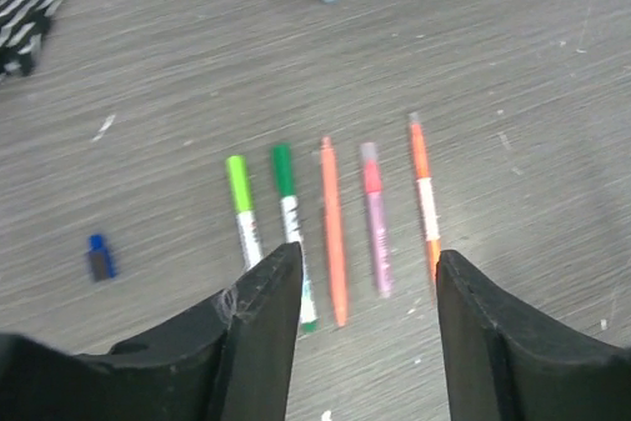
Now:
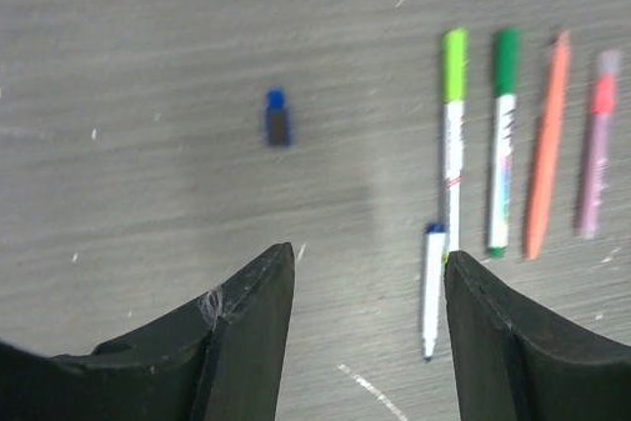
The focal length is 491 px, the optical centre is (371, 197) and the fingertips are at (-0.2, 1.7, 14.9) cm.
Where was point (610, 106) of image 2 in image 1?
[378, 185]
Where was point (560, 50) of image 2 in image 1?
[327, 150]
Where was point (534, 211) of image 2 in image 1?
[334, 285]
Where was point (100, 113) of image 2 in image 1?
out of view
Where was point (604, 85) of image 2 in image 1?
[369, 170]
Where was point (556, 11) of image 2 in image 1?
[318, 121]
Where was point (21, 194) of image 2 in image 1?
out of view
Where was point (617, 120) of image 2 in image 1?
[391, 194]
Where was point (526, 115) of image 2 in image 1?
[310, 208]
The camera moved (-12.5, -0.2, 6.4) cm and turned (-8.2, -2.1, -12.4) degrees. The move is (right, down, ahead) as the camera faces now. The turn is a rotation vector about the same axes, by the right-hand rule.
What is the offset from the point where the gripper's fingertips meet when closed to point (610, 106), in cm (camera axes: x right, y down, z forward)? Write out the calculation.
Match in image 1: (378, 185)
Lens distortion: small
With the camera's turn undone = (378, 185) rotated by (8.2, 2.1, 12.4) degrees = (406, 118)
Parallax in x = 406 - 610 = -204 px
Pixels from centre = 406 - 371 = 35 px
Depth = (focal length * move right - pixels from centre * move ahead) / parallax = (491 * (-12.5) - 35 * 6.4) / (-204) = (-6137.5 - 224) / (-204) = -6361.5 / (-204) = 31.2 cm
Right of the camera = (x - centre x) * depth / focal length = (610 - 371) * 31.2 / 491 = 15.2 cm
Down from the camera = (y - centre y) * depth / focal length = (106 - 197) * 31.2 / 491 = -5.8 cm
Offset = (right, down, depth) - fingertips = (15.2, -5.8, 31.2) - (-0.2, 1.7, 14.9) = (15.4, -7.5, 16.3) cm
Would closing now pinch that exact spot? no
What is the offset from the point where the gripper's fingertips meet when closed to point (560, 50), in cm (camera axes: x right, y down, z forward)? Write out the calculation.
Match in image 1: (327, 150)
Lens distortion: small
With the camera's turn undone = (327, 150) rotated by (8.2, 2.1, 12.4) degrees = (363, 72)
Parallax in x = 363 - 560 = -197 px
Pixels from centre = 363 - 371 = -8 px
Depth = (focal length * move right - pixels from centre * move ahead) / parallax = (491 * (-12.5) - (-8) * 6.4) / (-197) = (-6137.5 - (-51.2)) / (-197) = -6086.3 / (-197) = 30.9 cm
Right of the camera = (x - centre x) * depth / focal length = (560 - 371) * 30.9 / 491 = 11.9 cm
Down from the camera = (y - centre y) * depth / focal length = (50 - 197) * 30.9 / 491 = -9.3 cm
Offset = (right, down, depth) - fingertips = (11.9, -9.3, 30.9) - (-0.2, 1.7, 14.9) = (12.1, -11.0, 16.0) cm
Would closing now pinch that exact spot? no
